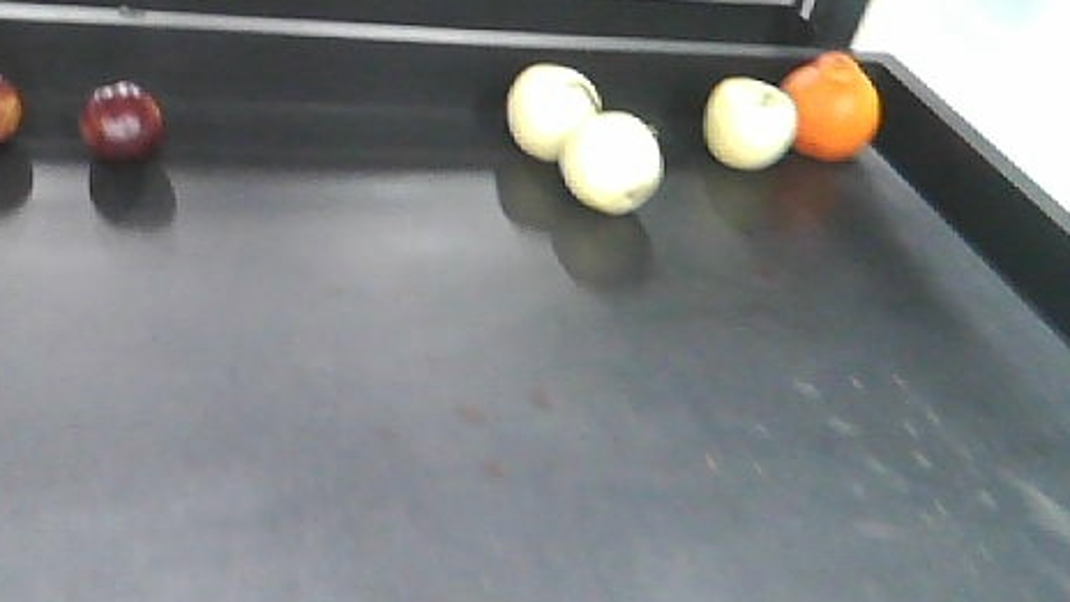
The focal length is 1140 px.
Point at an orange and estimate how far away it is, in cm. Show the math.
Pixel: (831, 88)
Opposite edges: (823, 54), (844, 158)
Span in pixels = sqrt((844 - 823)^2 + (158 - 54)^2) = 106 px
True span ≈ 9.6 cm
Depth = focal length * true span / span in pixels = 1140 * 9.6 / 106 = 103.2 cm
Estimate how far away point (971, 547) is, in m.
0.714
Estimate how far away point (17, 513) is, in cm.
61.5
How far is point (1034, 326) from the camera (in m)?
0.921
